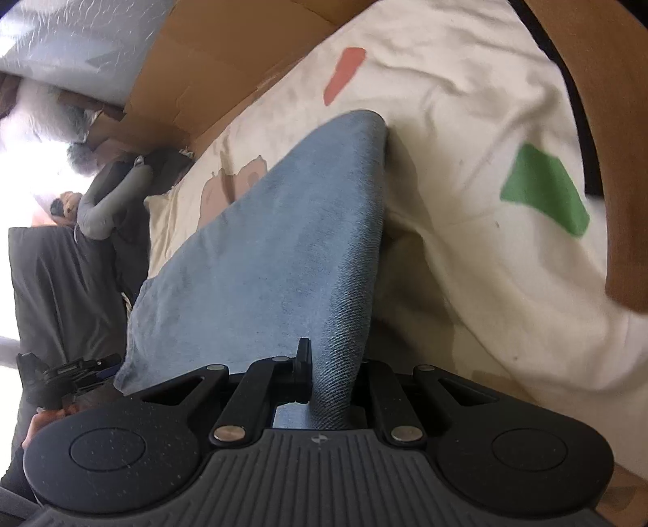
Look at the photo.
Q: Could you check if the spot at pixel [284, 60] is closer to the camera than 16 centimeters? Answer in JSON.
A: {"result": false}
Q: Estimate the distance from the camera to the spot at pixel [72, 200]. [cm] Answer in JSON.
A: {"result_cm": 66.1}
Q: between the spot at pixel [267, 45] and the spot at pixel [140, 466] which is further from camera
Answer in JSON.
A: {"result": "spot at pixel [267, 45]"}
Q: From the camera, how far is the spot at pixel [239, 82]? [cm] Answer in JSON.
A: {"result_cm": 44.7}
